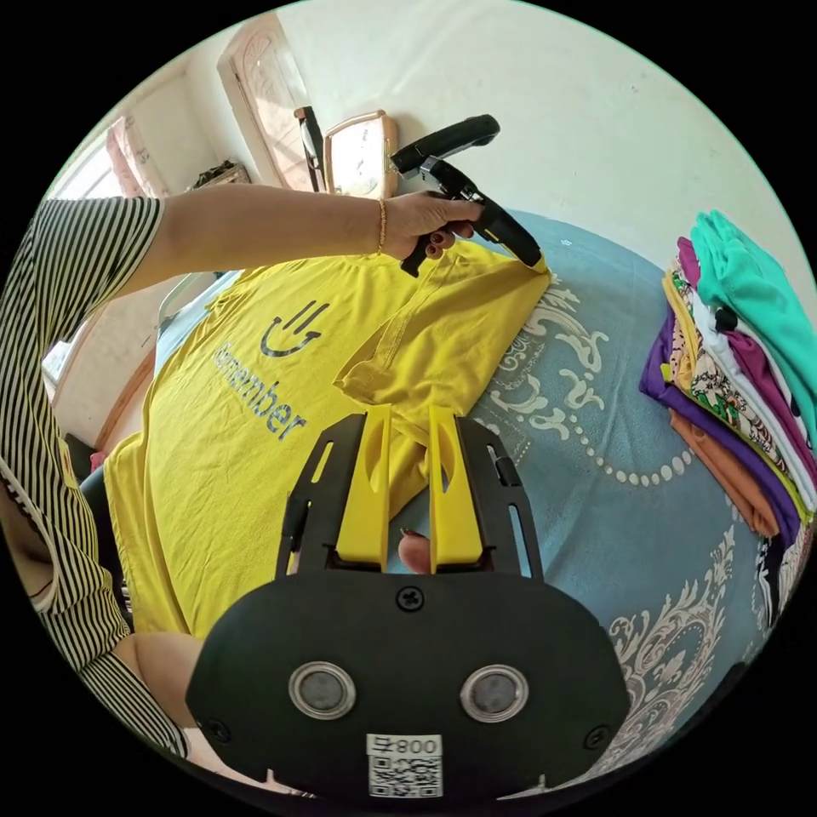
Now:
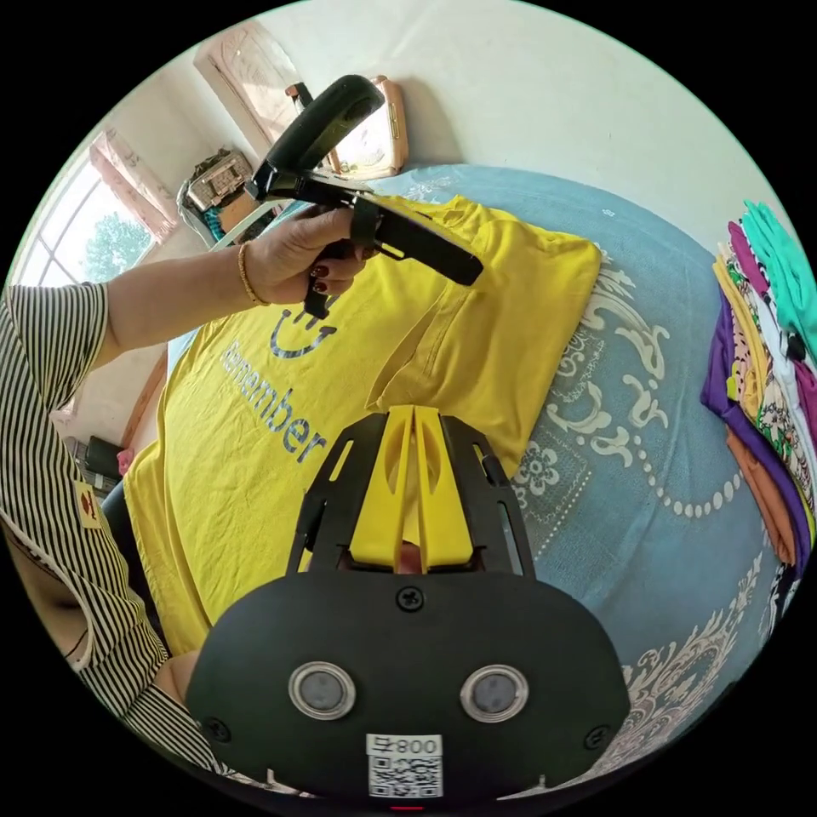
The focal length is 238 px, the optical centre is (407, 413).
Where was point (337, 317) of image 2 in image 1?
[322, 325]
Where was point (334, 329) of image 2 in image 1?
[319, 334]
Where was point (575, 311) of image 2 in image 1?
[520, 320]
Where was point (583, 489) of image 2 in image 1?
[523, 456]
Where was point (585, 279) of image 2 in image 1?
[531, 295]
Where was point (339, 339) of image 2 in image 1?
[323, 342]
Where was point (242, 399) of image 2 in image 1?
[231, 390]
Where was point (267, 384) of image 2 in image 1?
[256, 378]
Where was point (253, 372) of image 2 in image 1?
[243, 368]
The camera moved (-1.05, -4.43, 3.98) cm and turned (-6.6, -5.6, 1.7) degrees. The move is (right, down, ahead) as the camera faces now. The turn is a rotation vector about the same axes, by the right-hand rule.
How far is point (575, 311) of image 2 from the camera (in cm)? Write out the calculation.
Match in image 1: (520, 320)
Lens distortion: too large to triangulate
Depth ≈ 18.9 cm
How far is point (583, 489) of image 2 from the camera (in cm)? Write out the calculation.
Match in image 1: (523, 456)
Lens distortion: too large to triangulate
Depth ≈ 14.5 cm
